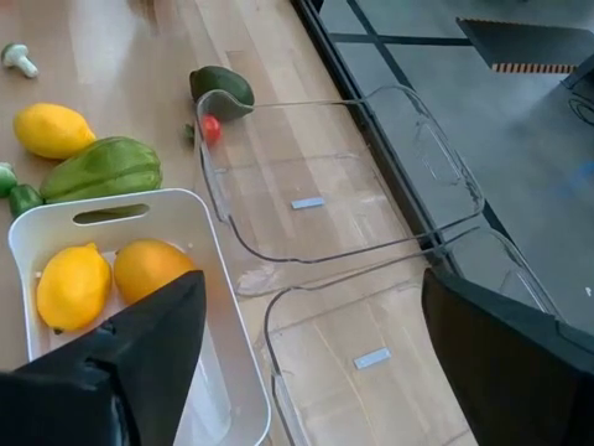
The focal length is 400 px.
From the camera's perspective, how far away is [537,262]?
6.152ft

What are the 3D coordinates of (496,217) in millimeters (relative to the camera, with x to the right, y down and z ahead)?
(933, -26, 1935)

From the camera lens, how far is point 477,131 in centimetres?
224.0

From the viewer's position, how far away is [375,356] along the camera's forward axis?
15.42 inches

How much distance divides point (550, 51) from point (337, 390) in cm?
359.0

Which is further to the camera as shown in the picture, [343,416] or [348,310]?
[348,310]

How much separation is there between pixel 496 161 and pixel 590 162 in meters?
0.763

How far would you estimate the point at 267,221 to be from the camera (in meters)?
0.426

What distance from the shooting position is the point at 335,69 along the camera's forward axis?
58.6cm

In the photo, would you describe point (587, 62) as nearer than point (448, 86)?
No

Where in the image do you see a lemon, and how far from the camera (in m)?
[72,288], 0.280 m

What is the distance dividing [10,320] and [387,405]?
328 millimetres

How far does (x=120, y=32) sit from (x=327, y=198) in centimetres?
33.5

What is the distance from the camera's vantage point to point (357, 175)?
507 mm

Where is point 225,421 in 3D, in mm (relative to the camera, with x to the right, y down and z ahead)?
(-56, 157, 312)

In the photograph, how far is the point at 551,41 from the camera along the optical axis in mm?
3189

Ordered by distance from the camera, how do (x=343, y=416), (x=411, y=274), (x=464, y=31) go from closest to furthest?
1. (x=343, y=416)
2. (x=411, y=274)
3. (x=464, y=31)

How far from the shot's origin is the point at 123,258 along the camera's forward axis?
307 mm
